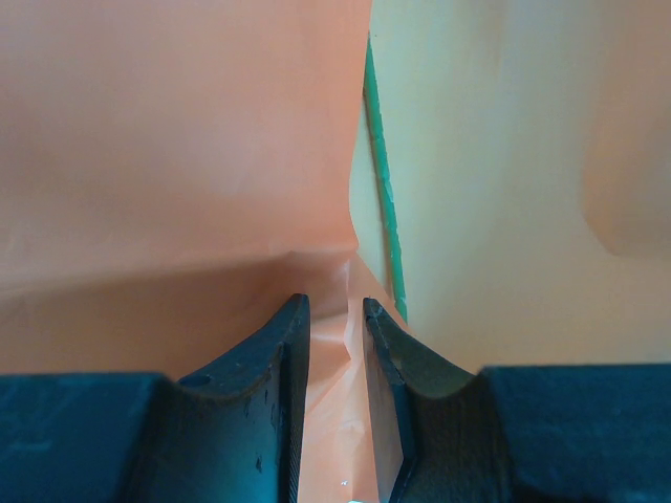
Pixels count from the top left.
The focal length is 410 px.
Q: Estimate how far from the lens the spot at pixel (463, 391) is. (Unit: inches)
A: 1.6 in
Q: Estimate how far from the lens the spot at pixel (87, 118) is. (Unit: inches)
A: 4.4 in
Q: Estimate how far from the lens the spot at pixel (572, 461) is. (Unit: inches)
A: 1.1 in
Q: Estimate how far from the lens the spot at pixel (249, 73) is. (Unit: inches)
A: 5.0 in
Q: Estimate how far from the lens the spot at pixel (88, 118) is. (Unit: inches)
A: 4.4 in
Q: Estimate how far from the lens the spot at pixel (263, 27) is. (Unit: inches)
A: 4.9 in
